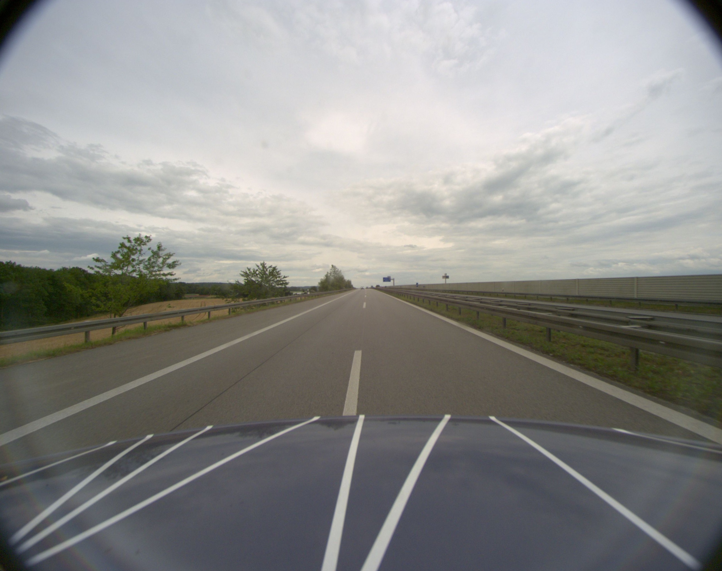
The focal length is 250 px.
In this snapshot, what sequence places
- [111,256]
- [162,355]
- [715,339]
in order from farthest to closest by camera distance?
1. [111,256]
2. [162,355]
3. [715,339]

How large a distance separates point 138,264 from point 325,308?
37.7 ft

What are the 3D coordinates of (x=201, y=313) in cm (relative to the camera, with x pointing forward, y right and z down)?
(1279, -811, 128)

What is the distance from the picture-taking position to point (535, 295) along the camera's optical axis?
3009cm

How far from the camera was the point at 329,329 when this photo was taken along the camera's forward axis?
9.95 metres

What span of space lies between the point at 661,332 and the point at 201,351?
10492mm

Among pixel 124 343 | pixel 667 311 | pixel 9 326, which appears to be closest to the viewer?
pixel 124 343

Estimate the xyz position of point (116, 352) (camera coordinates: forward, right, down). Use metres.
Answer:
(7.38, -7.17, 1.87)

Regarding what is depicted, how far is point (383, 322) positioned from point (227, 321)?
8.66 metres

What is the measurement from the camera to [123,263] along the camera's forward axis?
13053 millimetres

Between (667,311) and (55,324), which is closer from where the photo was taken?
(667,311)

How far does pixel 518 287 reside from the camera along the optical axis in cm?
3328

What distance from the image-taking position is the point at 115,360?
6511mm

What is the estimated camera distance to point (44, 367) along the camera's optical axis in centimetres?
607

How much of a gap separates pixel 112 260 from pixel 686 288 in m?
34.0

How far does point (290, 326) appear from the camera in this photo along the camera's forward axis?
11.2 meters

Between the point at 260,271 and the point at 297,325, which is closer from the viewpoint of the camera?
the point at 297,325

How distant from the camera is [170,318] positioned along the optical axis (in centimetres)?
1081

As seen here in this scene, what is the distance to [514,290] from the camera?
34080mm

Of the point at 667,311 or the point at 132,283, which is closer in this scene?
the point at 132,283

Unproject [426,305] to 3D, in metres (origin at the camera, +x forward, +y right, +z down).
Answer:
(18.50, 4.67, 1.22)

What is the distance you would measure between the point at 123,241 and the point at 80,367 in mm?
10793

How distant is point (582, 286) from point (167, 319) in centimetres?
3162
